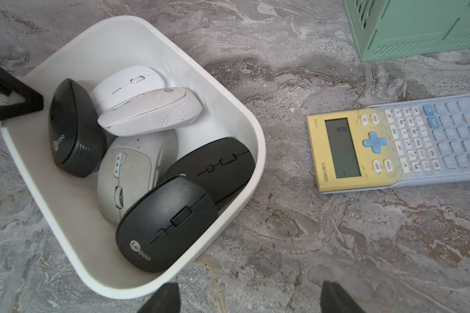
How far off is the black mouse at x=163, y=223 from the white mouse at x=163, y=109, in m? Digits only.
0.106
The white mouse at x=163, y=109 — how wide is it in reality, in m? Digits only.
0.038
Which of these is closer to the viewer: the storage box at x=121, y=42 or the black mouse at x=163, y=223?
black mouse
